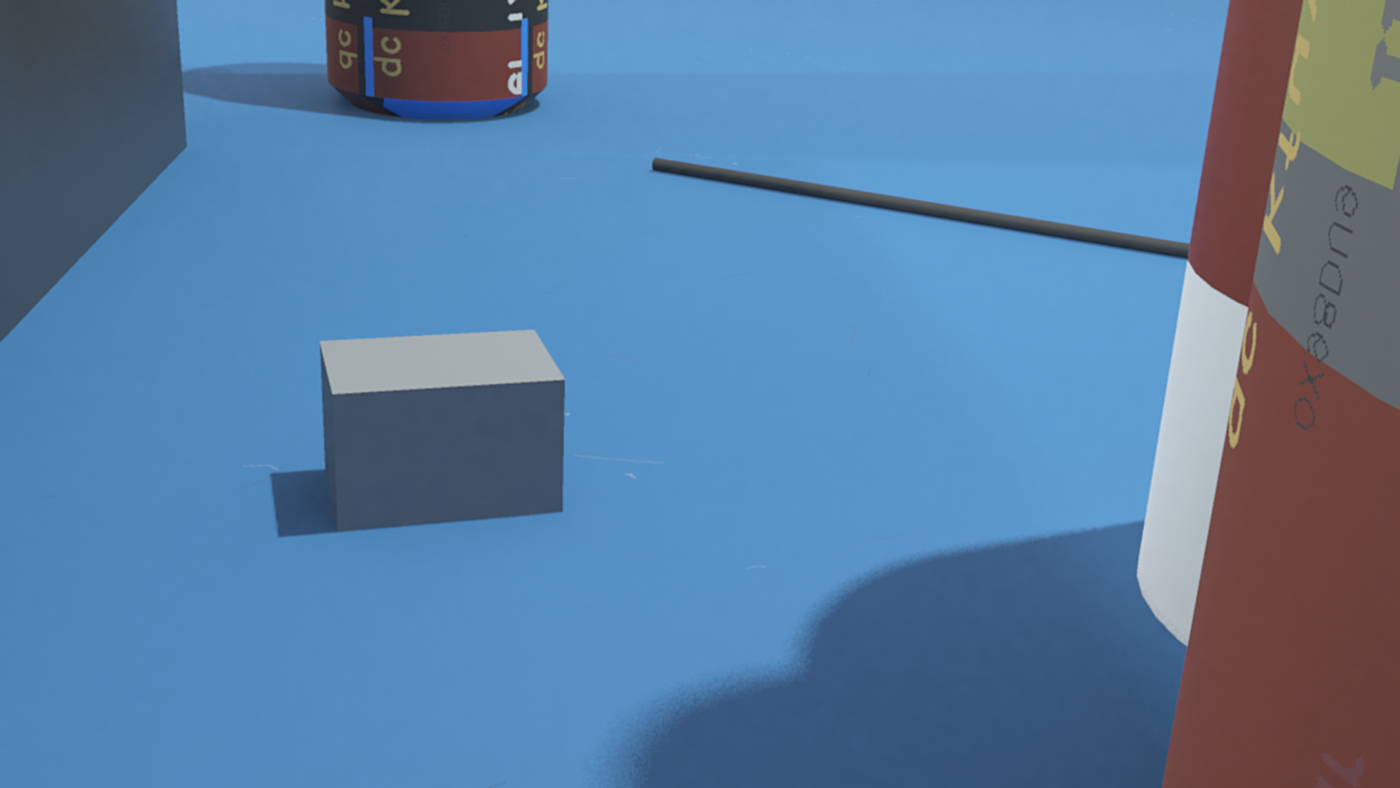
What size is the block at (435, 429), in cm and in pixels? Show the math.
Physical size ≈ 2.9 cm
Edge pixels: (324, 436), (563, 423)
Size in pixels = √((563 - 324)² + (436 - 423)²) = 239 px
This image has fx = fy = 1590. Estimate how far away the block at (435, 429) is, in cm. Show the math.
Depth = focal length · physical size / size in pixels = 1590 · 2.9 / 239 = 19.3 cm
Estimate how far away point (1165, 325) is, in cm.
28.8
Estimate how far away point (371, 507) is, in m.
0.20
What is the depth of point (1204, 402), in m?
0.17
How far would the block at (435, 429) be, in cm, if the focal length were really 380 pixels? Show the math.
Depth = focal length · physical size / size in pixels = 380 · 2.9 / 239 = 4.6 cm
